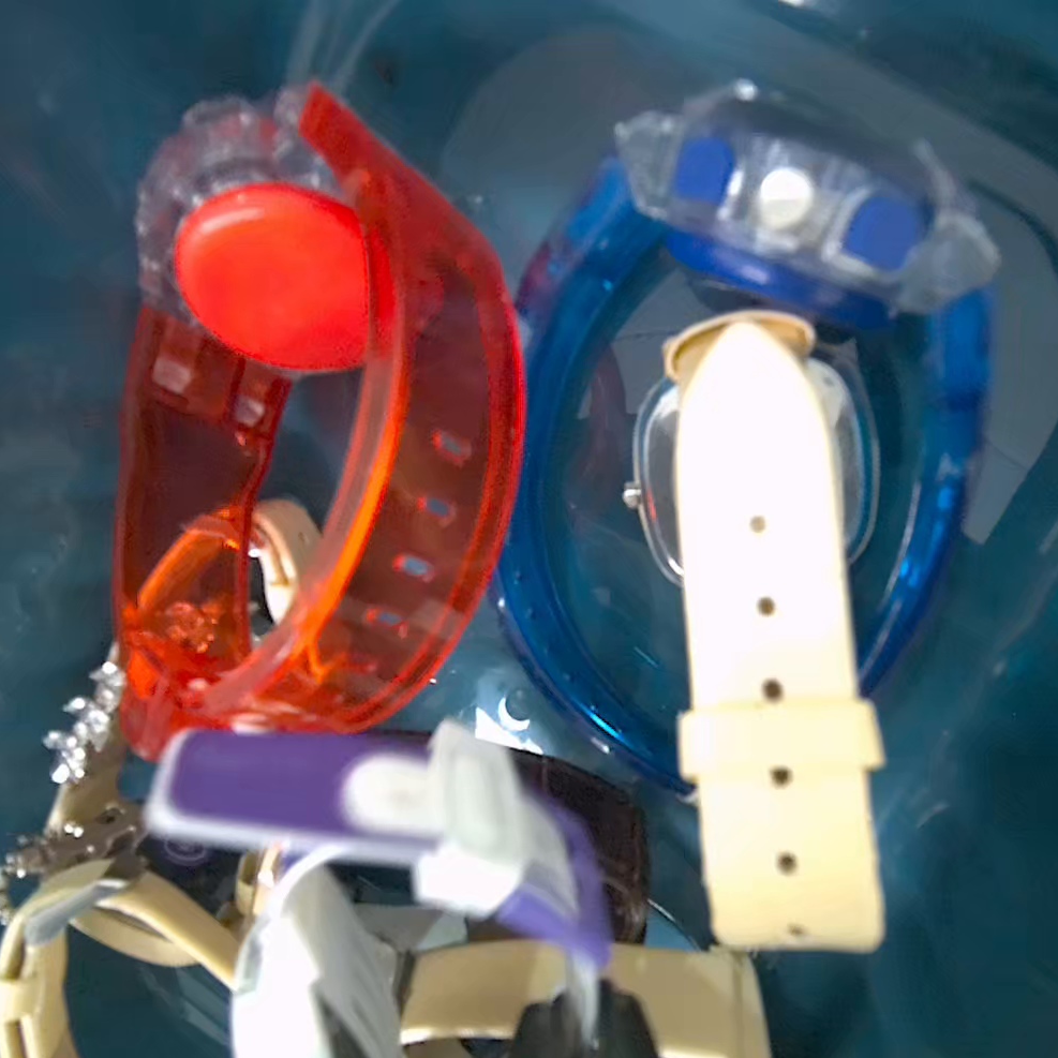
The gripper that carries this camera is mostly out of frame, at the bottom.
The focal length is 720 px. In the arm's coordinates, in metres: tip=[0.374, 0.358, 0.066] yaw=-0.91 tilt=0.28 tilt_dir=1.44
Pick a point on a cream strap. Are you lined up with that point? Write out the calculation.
Cream strap: pixel (777, 726)
Where the gripper would land: (575, 1041)
Gap right in the image ≈ 0.020 m
Gap up in the image ≈ 0.050 m
Image right, in the arm's axes = (cos(yaw), sin(yaw)) = (cos(-0.91), sin(-0.91)) = (0.614, -0.790)
Image up, in the arm's axes = (-sin(yaw), cos(yaw)) = (0.790, 0.614)
Move = gap right × image right + gap up × image up = 0.020 × (0.614, -0.790) + 0.050 × (0.790, 0.614) = (0.052, 0.015) m
Target = tip + move = (0.374, 0.358) + (0.052, 0.015) = (0.426, 0.373) m
Distance to move = √(0.052² + 0.015²) = 0.054 m
Lined up (within 0.02 m)? 0.054 ≥ 0.02, so no
